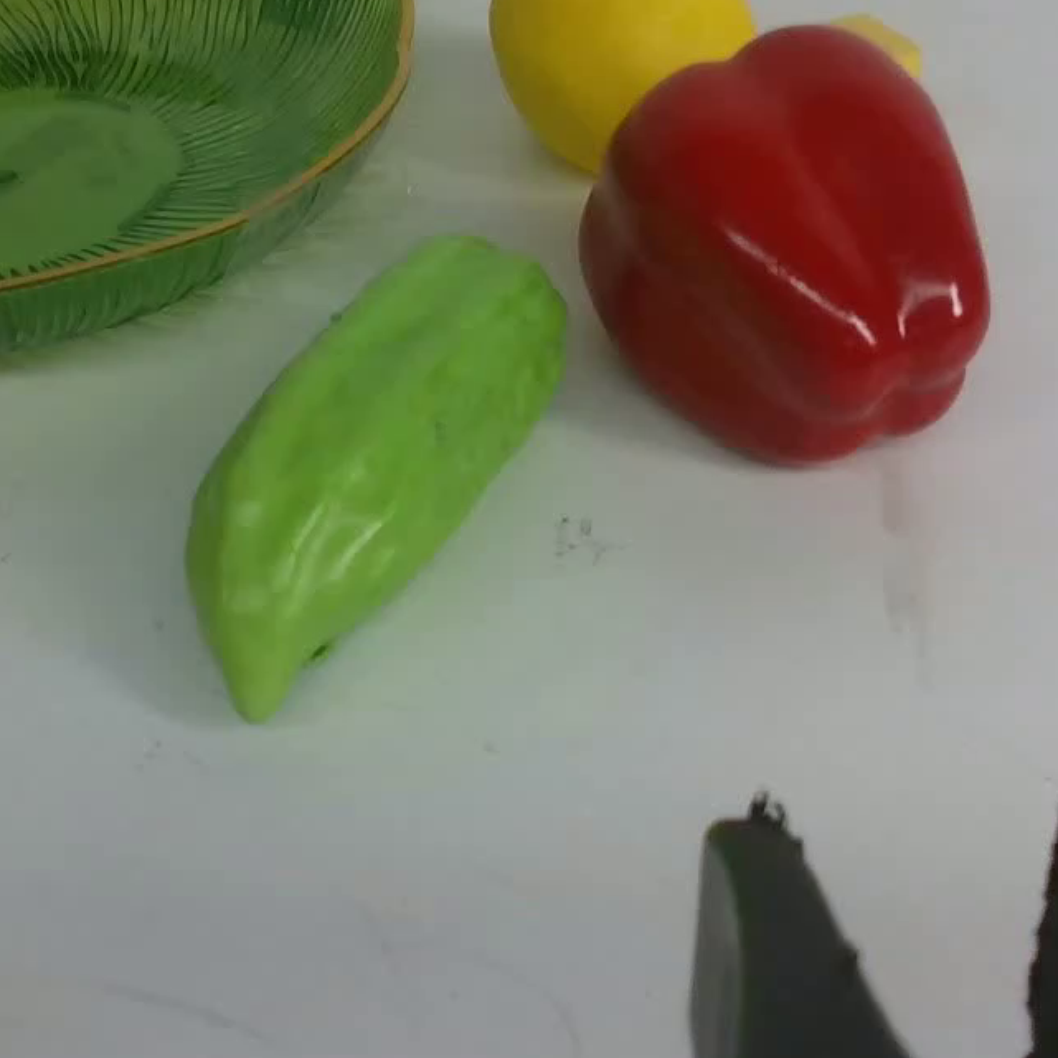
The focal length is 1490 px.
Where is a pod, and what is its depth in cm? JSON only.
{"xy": [368, 459], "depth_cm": 27.6}
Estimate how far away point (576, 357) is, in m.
0.358
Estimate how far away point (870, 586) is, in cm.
29.5
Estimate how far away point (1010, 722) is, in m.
0.269
